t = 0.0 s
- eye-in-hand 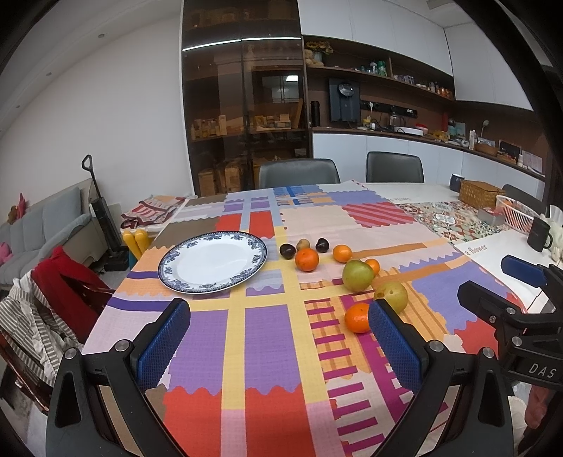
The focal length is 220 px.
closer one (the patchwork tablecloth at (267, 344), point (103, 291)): The patchwork tablecloth at (267, 344).
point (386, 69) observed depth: 1.233 m.
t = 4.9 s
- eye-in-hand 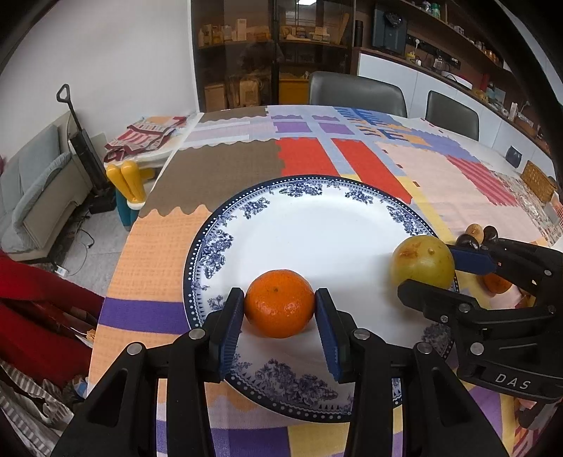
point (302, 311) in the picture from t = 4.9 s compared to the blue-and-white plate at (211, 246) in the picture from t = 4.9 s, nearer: Point (302, 311) in the picture from t = 4.9 s.
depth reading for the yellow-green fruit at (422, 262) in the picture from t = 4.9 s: 0.111 m.
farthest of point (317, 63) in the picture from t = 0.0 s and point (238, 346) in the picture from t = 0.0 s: Point (317, 63) in the picture from t = 0.0 s.
